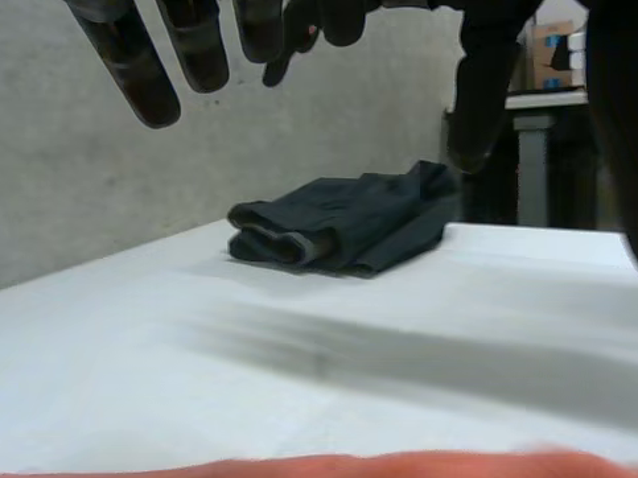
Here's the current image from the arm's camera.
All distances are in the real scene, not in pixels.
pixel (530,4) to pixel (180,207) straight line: 756 mm.
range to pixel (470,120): 236 mm.
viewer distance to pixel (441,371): 347 mm.
